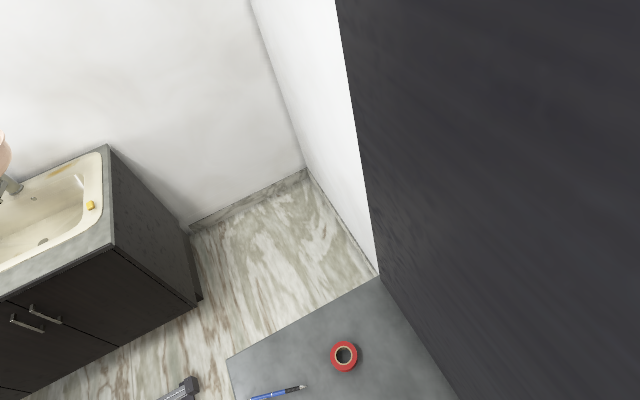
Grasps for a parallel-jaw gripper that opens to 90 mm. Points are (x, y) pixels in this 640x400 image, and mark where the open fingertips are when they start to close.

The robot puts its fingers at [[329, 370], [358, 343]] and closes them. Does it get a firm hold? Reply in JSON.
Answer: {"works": true}

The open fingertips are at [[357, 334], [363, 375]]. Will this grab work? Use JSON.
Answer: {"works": false, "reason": "slips"}

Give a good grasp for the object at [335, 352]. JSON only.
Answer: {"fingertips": [[328, 368], [359, 346]]}

